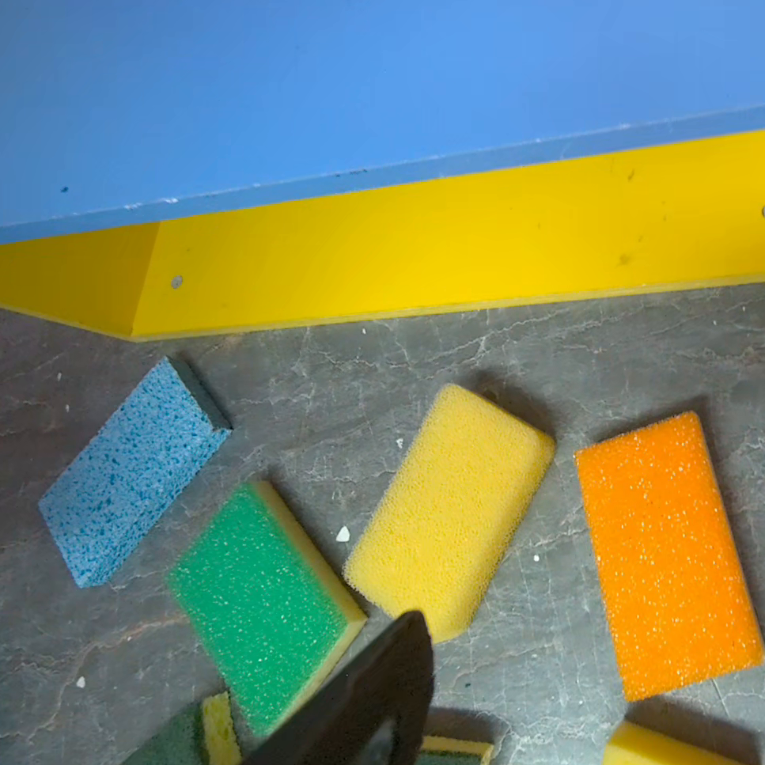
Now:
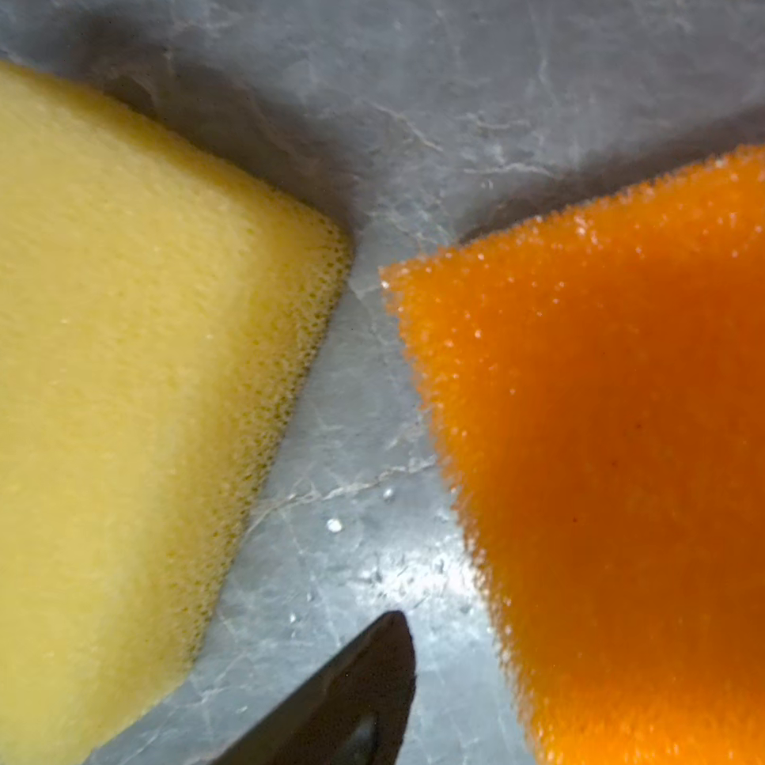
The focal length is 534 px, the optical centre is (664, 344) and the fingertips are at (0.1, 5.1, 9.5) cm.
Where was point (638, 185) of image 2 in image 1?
[653, 423]
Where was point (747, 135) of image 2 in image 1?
[693, 406]
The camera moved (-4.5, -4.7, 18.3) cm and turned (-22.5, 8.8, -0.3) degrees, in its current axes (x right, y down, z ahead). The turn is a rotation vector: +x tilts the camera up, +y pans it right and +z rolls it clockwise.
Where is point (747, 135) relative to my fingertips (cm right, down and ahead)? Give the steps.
Same point in image 1: (693, 406)
Lens distortion: small
With the camera's turn undone = (693, 406) rotated by (22.5, -8.8, 0.3) degrees = (610, 191)
Shift in x = 610 − 747 = -137 px
Pixels from centre = 610 − 664 = -54 px
Depth = (focal length × move right − pixels from centre × move ahead) ÷ shift = (534 × (-4.5) − (-54) × 18.3) ÷ (-137) = (-2403 − (-988.2)) ÷ (-137) = -1414.8 ÷ (-137) = 10.3 cm
Right of the camera ≈ 1.6 cm
Down from the camera ≈ -3.8 cm
Offset = (right, down, depth) − fingertips = (1.6, -3.8, 10.3) − (0.1, 5.1, 9.5) = (1.5, -8.9, 0.8) cm
Would closing now pinch that exact spot? no
